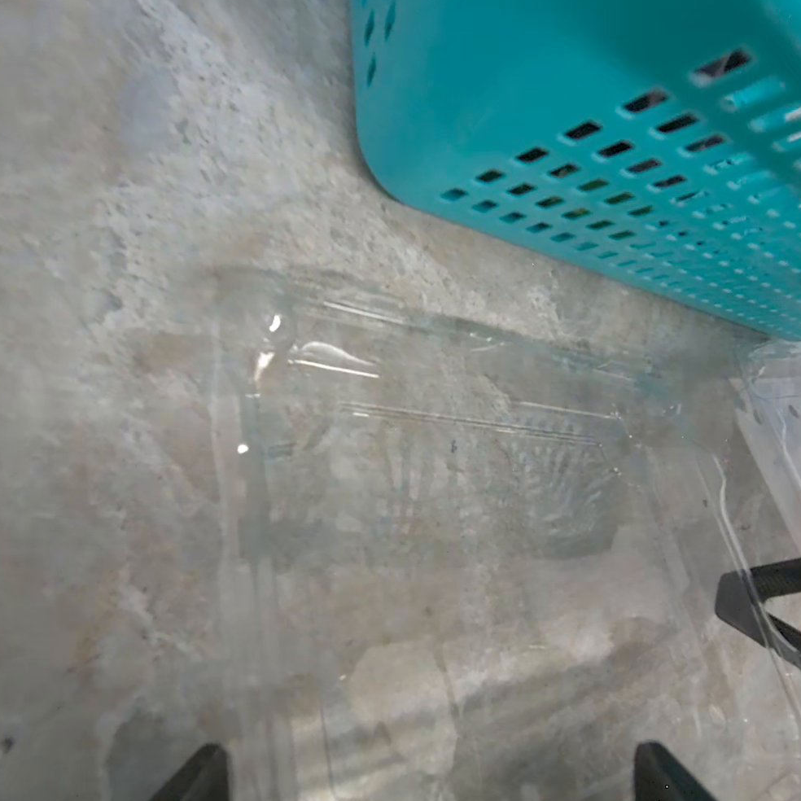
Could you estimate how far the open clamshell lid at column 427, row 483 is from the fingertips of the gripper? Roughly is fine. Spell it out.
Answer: Seven centimetres
